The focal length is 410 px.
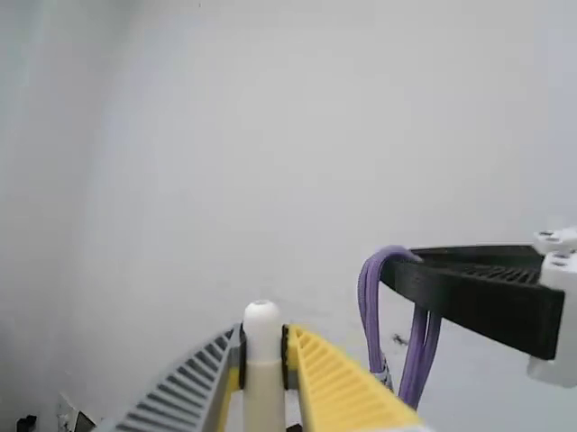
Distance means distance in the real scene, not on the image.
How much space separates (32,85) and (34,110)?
9.5cm

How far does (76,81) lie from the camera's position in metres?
1.665

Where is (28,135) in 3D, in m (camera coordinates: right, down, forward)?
(-1.012, -0.311, 1.664)

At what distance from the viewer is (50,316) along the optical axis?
1783 mm

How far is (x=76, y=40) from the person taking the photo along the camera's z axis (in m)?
1.642

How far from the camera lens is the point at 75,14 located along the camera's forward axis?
1.626 meters

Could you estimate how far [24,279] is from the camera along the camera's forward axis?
174.3 centimetres

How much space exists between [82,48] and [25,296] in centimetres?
106.5

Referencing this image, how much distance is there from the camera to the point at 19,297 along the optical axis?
1.753 metres

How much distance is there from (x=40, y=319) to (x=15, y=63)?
106.4cm

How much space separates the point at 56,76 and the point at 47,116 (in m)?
0.166

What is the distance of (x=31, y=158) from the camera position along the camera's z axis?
1.675 metres

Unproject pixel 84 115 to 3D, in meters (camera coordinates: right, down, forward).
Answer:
(-0.795, -0.396, 1.685)

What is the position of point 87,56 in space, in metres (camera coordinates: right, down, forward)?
(-0.770, -0.627, 1.654)

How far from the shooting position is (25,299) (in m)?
1.757

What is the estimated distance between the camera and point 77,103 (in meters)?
1.677
